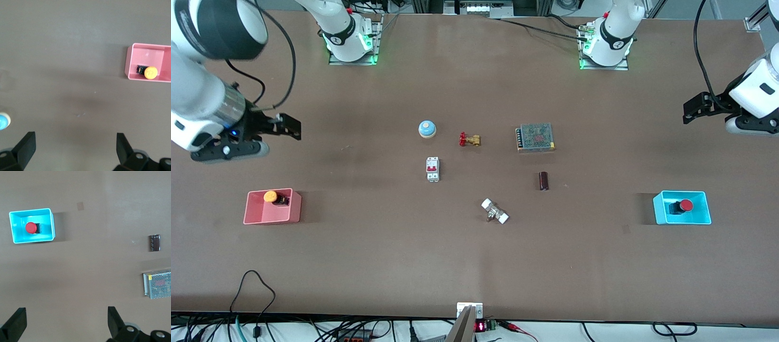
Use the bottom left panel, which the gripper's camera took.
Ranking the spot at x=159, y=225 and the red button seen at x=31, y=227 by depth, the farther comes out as the spot at x=159, y=225.
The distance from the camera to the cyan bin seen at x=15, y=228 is 48 centimeters.
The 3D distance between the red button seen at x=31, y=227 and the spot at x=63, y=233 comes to 13 centimeters.
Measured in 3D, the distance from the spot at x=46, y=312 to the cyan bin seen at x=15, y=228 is 37 centimeters.
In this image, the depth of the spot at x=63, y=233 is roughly 54 centimeters.
